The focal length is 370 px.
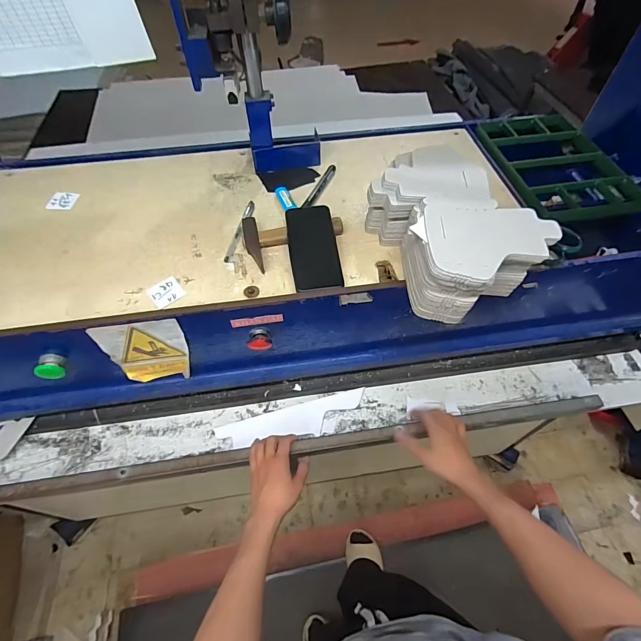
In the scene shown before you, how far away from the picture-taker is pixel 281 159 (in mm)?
729

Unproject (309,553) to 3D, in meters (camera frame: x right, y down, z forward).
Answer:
(-0.041, 0.852, 1.337)

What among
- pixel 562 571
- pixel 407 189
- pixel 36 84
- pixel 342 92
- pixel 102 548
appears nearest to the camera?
pixel 562 571

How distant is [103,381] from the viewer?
655 mm

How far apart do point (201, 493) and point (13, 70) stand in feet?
4.941

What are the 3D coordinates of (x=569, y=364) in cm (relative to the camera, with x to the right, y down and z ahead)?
(53.6, 9.5, 78.6)

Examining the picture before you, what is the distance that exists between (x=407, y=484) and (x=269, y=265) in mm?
1342

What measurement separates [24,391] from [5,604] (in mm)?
1268

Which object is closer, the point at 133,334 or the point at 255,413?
the point at 133,334

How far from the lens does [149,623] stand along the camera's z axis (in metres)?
1.208

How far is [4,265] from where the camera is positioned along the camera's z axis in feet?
1.964

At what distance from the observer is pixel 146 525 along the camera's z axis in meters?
1.472

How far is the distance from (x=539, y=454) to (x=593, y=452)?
254mm

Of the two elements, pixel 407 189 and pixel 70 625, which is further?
pixel 70 625

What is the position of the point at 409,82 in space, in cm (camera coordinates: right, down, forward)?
(40.9, -109.0, 167.5)

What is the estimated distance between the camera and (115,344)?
57.0 cm

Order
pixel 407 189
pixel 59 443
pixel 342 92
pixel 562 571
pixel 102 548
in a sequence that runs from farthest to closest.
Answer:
pixel 342 92
pixel 102 548
pixel 59 443
pixel 407 189
pixel 562 571

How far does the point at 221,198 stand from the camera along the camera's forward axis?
27.15 inches

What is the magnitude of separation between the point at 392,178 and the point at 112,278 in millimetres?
464

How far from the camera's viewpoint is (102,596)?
1376 millimetres

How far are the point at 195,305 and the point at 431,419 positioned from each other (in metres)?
0.447

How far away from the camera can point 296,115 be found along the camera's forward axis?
69.48 inches

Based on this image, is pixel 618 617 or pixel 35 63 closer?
pixel 618 617
